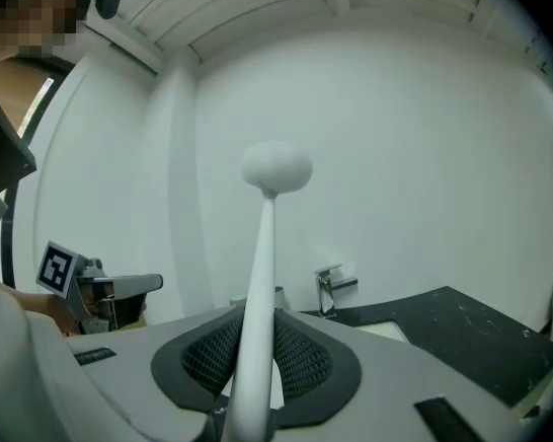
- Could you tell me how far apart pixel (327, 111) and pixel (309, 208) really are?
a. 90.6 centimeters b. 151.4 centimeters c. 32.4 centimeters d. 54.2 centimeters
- d.
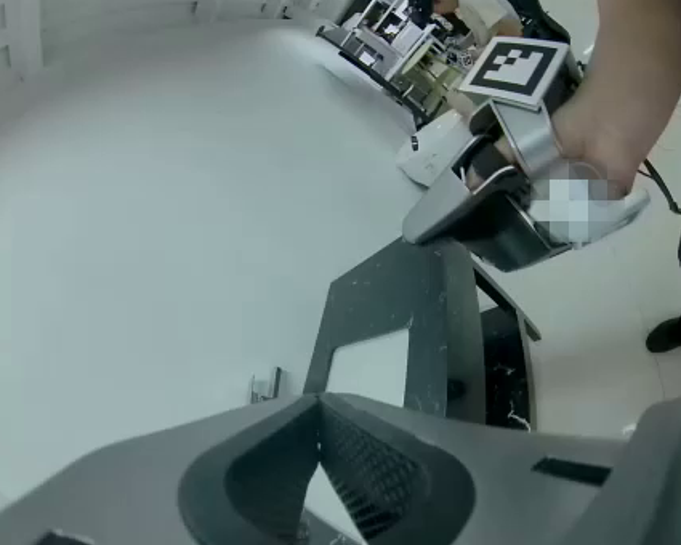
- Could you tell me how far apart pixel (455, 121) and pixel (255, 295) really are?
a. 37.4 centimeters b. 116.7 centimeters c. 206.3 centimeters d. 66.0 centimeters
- c.
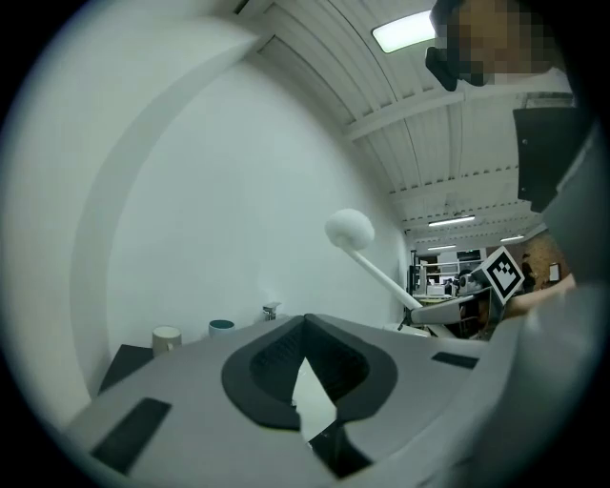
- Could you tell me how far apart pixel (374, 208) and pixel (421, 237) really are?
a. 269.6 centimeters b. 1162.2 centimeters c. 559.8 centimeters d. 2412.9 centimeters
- c.
